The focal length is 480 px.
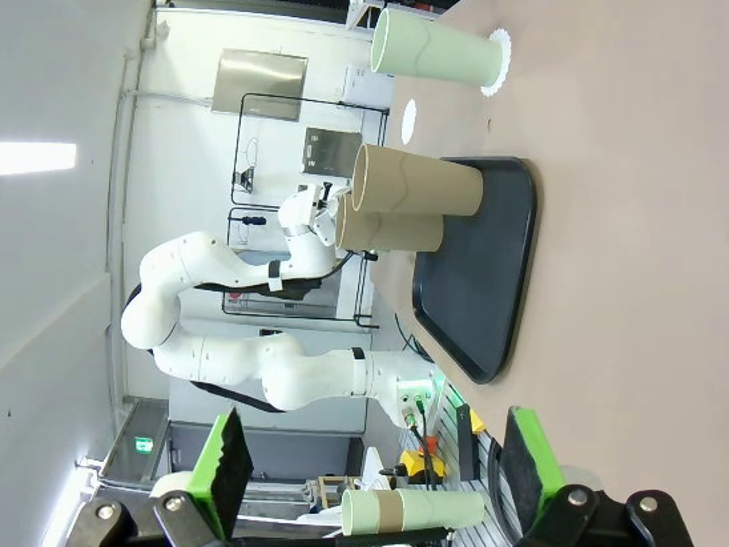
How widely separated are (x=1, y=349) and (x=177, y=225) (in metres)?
2.103

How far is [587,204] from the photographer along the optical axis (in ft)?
1.284

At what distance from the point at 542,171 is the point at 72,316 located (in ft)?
11.825

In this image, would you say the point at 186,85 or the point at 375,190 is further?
the point at 186,85

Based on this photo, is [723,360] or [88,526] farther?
[723,360]

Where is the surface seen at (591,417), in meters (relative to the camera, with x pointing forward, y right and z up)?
(0.357, 0.187, -0.118)

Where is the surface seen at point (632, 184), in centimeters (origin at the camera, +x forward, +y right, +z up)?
(33.3, 20.8, 7.1)

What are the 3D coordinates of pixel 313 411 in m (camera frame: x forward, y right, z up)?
(4.695, -0.516, -1.386)

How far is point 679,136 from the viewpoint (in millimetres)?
281

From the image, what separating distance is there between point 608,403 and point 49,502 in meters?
3.872

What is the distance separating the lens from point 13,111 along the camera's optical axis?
208.5 cm

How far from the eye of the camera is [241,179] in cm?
410.4

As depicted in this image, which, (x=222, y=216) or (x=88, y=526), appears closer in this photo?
(x=88, y=526)

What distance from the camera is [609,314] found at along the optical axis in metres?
0.351

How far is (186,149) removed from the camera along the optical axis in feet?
13.163

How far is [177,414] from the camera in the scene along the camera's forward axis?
14.960ft

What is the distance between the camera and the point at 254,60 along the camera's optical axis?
397.5cm

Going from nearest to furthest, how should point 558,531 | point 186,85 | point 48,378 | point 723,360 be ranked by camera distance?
point 558,531, point 723,360, point 48,378, point 186,85

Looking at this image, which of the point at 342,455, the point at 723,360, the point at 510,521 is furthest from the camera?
the point at 342,455

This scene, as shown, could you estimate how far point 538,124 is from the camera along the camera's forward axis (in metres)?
0.479

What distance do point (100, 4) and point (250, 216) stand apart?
7.253 feet

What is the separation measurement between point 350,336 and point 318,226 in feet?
12.096

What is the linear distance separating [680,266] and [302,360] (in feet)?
2.700
